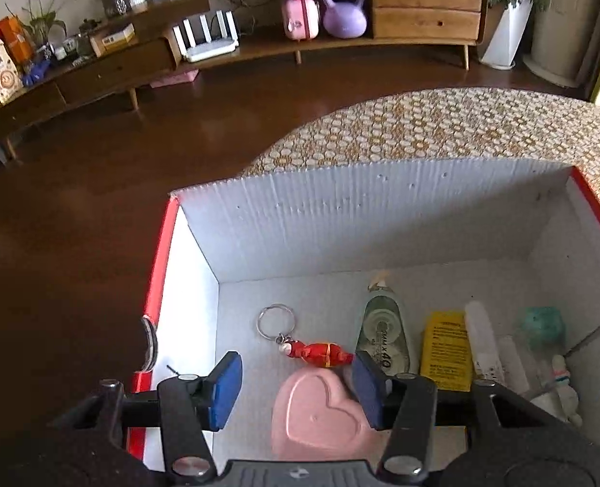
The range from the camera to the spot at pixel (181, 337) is 0.6 feet.
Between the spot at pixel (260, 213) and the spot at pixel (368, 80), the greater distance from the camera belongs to the spot at pixel (368, 80).
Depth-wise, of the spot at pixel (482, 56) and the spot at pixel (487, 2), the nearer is the spot at pixel (487, 2).
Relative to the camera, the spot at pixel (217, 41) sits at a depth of 4.6 feet.
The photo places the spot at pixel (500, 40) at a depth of 4.2 feet.
